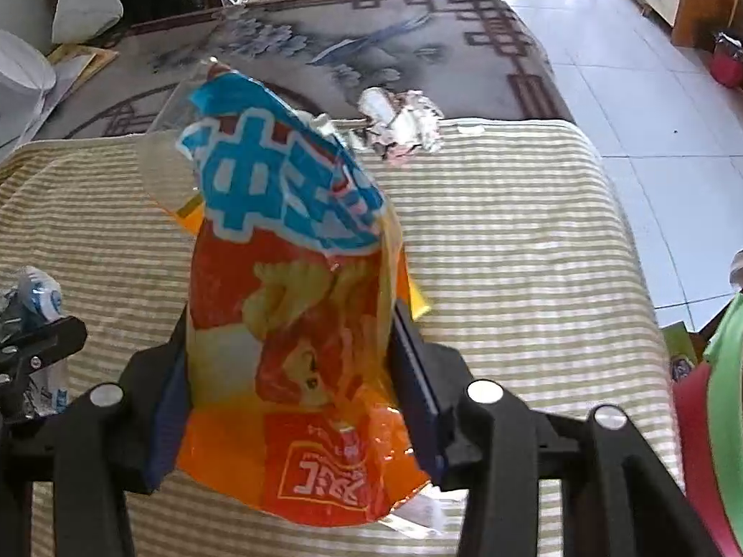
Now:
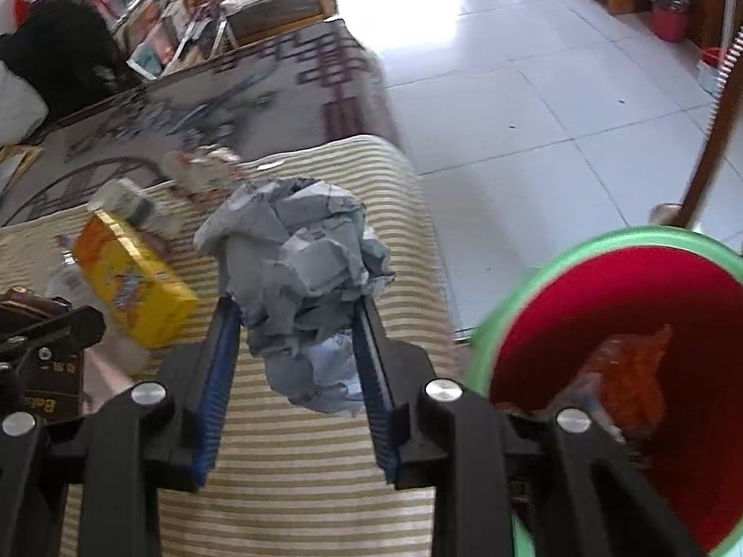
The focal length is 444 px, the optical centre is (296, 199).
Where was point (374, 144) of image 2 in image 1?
[574, 133]
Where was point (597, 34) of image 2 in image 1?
[657, 60]
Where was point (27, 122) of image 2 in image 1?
[99, 21]
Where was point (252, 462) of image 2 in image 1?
hidden
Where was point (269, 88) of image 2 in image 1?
[431, 40]
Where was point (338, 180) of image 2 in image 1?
[549, 164]
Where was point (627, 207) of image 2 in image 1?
[672, 236]
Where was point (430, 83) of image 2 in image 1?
hidden
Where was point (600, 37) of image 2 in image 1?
[660, 64]
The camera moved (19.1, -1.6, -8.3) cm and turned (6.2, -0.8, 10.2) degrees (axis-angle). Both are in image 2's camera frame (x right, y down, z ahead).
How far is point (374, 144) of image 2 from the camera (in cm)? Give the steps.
Match in image 1: (574, 133)
Lens distortion: too large to triangulate
Depth ≈ 46.6 cm
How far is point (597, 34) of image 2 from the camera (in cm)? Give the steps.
Match in image 1: (657, 60)
Lens distortion: too large to triangulate
Depth ≈ 169.1 cm
